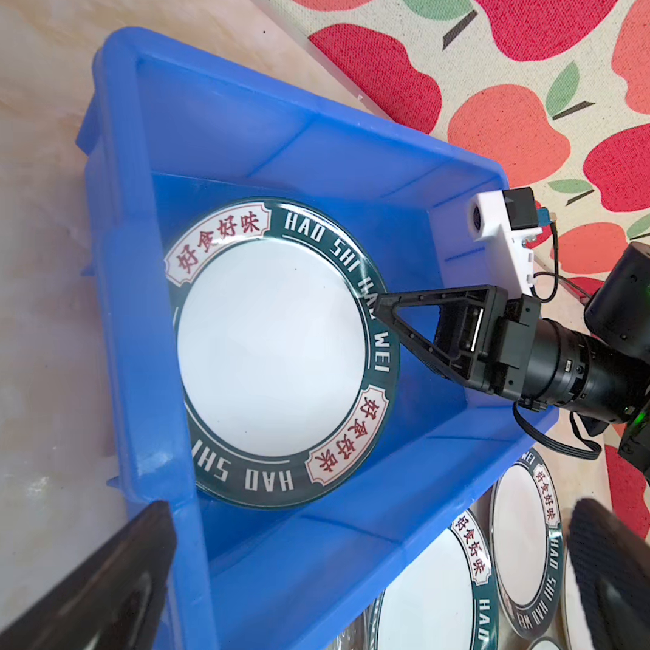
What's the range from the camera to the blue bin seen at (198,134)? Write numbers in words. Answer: two hundred twenty-two millimetres
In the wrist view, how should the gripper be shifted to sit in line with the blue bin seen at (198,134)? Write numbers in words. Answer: left ninety-three millimetres, up fifty-seven millimetres
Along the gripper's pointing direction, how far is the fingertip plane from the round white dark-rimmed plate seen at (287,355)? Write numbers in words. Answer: one hundred seventy-one millimetres
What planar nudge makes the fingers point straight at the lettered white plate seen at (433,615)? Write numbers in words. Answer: right fifty-three millimetres, down three hundred eight millimetres
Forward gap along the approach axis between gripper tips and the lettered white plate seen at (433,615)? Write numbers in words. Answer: one hundred thirty-three millimetres
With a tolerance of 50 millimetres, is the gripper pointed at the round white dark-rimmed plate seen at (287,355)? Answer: no
